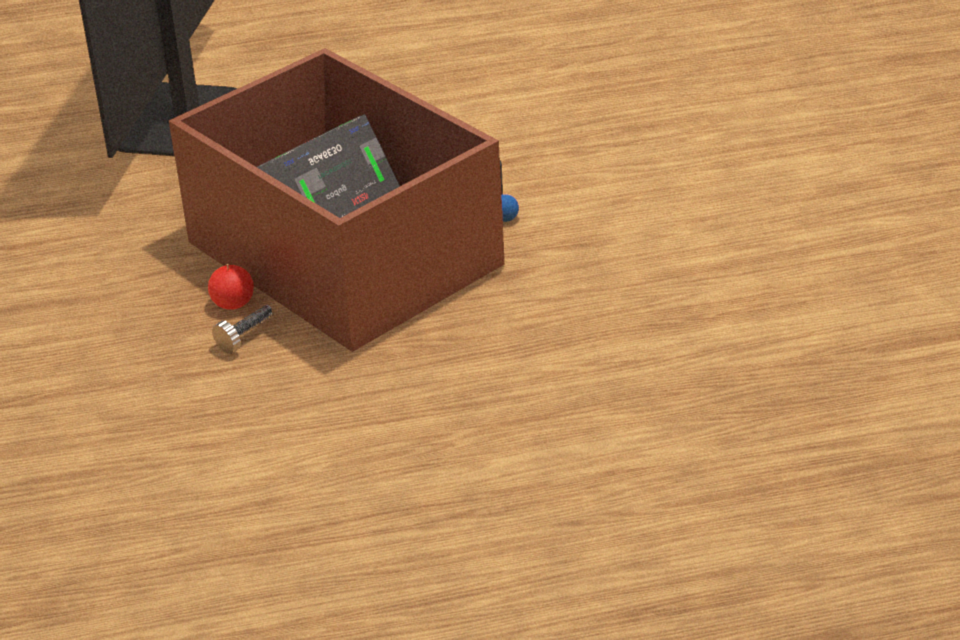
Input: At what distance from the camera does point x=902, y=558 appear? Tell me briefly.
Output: Approximately 2.5 m.
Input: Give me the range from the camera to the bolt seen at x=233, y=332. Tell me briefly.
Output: Approximately 2.8 m.
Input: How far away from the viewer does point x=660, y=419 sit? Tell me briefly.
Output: The depth is 2.7 m.
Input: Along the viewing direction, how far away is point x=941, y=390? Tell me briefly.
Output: Depth: 2.7 m.
